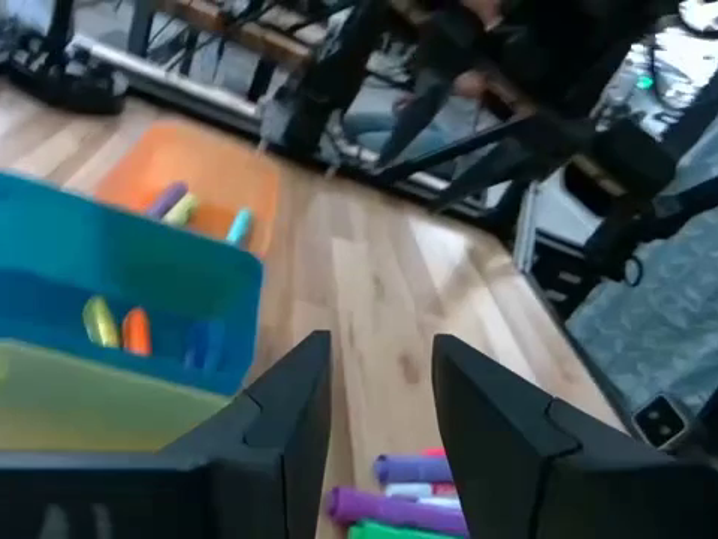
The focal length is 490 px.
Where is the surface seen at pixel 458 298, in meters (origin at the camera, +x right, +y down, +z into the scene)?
(0.118, 0.035, 0.582)

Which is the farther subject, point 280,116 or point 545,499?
point 280,116

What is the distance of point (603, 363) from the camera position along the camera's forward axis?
103.70 inches

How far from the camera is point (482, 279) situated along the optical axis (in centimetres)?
66.1

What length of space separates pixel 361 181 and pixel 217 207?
0.315 m

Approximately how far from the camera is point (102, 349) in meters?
0.227

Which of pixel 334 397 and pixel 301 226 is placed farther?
pixel 301 226

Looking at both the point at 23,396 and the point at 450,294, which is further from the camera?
the point at 450,294

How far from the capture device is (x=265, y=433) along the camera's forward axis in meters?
0.062

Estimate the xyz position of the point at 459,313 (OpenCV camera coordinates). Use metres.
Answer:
(0.114, 0.050, 0.555)

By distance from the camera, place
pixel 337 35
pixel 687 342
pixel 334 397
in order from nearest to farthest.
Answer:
pixel 334 397, pixel 337 35, pixel 687 342

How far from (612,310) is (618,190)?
2719mm

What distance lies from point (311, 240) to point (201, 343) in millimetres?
235

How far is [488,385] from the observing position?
0.261 feet

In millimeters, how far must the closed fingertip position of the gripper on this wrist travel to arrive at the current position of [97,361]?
177

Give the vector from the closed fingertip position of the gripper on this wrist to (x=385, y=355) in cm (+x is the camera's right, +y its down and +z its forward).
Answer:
(1.5, 5.6, 32.0)

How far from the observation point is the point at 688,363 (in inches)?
88.61

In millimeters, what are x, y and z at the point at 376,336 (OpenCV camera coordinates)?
(15, 61, 448)

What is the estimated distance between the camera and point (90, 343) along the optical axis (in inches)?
8.90

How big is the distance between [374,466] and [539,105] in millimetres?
241

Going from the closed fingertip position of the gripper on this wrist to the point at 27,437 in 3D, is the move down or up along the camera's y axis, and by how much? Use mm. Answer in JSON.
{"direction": "down", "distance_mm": 60}

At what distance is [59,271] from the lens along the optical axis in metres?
0.333

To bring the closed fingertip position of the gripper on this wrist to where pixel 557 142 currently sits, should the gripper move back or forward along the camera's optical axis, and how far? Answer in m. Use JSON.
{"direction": "forward", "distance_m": 0.134}

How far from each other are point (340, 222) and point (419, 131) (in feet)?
1.189

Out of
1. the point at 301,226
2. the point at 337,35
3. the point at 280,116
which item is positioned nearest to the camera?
the point at 301,226

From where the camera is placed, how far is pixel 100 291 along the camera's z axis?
1.126 ft

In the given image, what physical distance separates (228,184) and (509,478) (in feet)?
1.569
